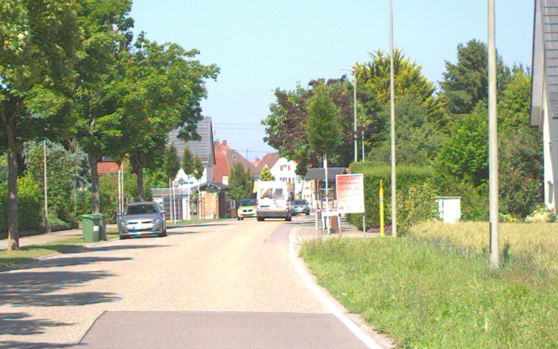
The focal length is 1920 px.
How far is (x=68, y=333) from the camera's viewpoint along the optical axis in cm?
2088

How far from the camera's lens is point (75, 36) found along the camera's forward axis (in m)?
43.6

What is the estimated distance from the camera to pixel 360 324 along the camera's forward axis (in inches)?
891

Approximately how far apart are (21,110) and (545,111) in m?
26.9

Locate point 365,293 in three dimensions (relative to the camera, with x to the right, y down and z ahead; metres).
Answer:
(1.24, 1.69, 27.40)

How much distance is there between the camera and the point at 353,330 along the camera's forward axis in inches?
843

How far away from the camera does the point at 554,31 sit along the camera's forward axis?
6848 centimetres

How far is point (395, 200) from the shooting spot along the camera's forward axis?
206 ft

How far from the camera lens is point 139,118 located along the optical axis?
258 feet

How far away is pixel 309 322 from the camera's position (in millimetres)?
22749

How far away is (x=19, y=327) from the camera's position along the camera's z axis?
22.1 metres

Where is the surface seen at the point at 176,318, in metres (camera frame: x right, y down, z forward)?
(-1.23, 1.73, 23.12)

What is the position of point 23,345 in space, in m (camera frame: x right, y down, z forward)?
(-2.59, 1.72, 19.38)
